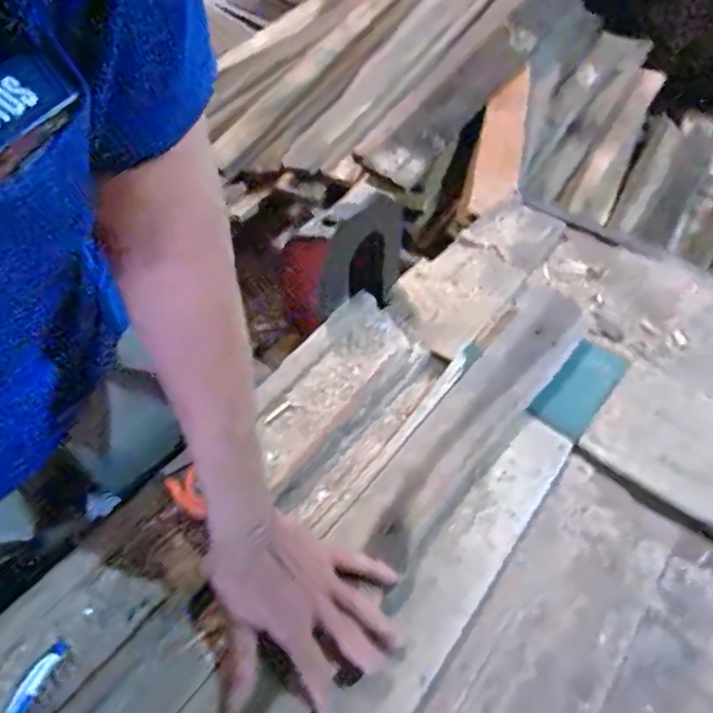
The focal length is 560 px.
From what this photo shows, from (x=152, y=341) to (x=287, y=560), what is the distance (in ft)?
0.724

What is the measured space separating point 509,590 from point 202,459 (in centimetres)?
33.6

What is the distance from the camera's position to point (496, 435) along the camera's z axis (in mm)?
622

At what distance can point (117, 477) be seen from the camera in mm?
525

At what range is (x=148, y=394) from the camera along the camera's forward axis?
20.79 inches

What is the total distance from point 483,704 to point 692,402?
1.410ft

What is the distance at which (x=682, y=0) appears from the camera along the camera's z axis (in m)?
1.937

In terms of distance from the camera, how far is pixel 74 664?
448 mm

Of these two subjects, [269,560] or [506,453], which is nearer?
[269,560]

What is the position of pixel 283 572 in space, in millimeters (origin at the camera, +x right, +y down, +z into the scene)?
(-62, 181, 471)

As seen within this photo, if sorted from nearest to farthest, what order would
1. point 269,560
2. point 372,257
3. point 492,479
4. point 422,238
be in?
point 269,560, point 492,479, point 372,257, point 422,238

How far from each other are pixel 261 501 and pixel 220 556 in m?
0.056

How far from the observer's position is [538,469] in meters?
0.612

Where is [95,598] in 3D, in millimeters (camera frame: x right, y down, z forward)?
(-222, 206, 478)

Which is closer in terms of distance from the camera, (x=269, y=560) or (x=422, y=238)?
(x=269, y=560)

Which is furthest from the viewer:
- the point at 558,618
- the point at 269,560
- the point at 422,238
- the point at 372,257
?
the point at 422,238

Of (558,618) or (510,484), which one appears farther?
(510,484)

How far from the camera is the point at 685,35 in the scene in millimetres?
2025

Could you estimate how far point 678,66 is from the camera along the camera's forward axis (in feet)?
6.885

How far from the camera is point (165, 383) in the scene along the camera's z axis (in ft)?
1.335

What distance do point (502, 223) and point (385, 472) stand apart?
48.3cm

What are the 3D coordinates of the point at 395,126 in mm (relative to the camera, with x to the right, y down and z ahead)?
(82, -484, 1180)

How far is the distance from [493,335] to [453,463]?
197 mm
